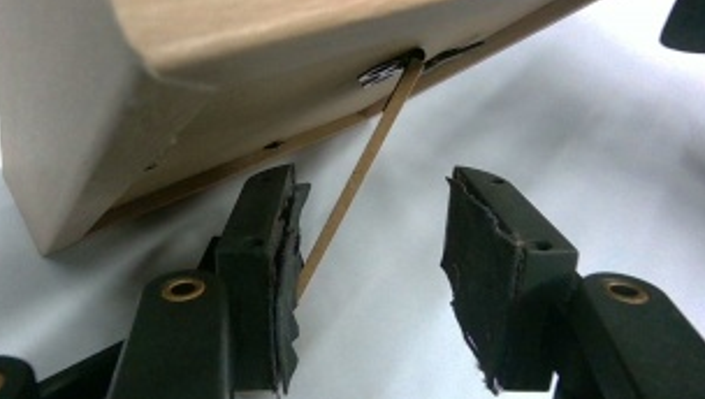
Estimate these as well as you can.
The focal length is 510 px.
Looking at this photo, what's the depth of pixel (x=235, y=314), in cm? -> Depth: 7.5cm.
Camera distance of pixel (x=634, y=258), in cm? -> About 20.9cm.
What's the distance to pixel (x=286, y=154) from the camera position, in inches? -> Maybe 6.7in.
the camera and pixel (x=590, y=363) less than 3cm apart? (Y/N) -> N
